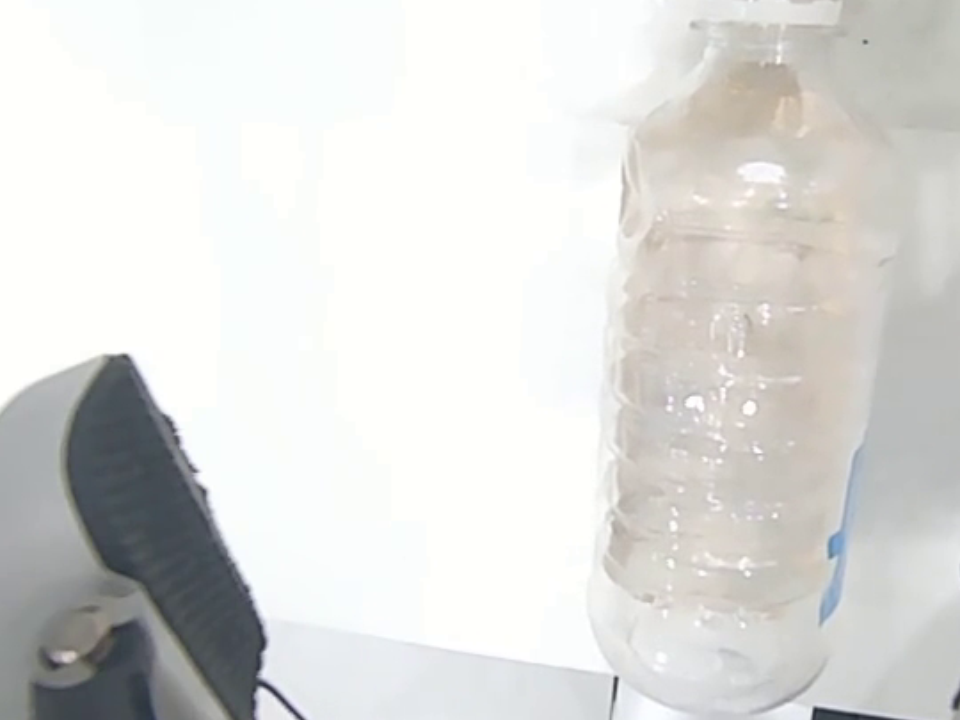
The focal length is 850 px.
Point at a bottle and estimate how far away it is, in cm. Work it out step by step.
Pixel: (756, 212)
Edges: (613, 299), (878, 326)
Apparent size = √((878 - 613)² + (326 - 299)²) = 266 px
Actual size ≈ 5.8 cm
Depth = focal length · actual size / apparent size = 850 · 5.8 / 266 = 18.5 cm
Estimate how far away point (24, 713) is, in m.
0.082
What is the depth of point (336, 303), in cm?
24.6
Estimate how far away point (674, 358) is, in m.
0.184
